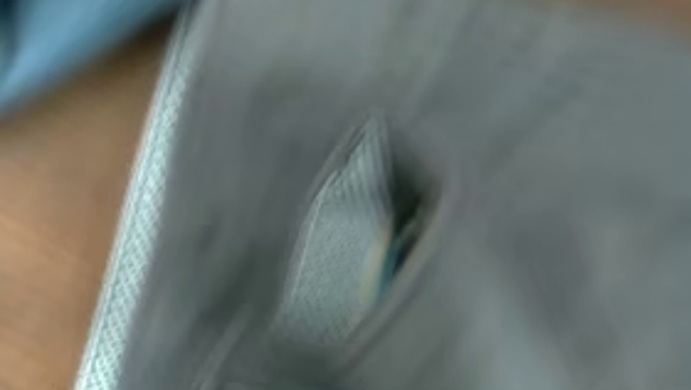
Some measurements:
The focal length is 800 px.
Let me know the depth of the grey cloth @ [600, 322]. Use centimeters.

22.8 cm

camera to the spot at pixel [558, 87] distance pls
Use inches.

8.7 in

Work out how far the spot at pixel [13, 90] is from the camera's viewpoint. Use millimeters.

138 mm

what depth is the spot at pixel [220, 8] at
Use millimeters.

179 mm

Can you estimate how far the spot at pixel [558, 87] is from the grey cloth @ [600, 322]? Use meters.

0.064 m

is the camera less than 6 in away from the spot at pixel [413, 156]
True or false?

false

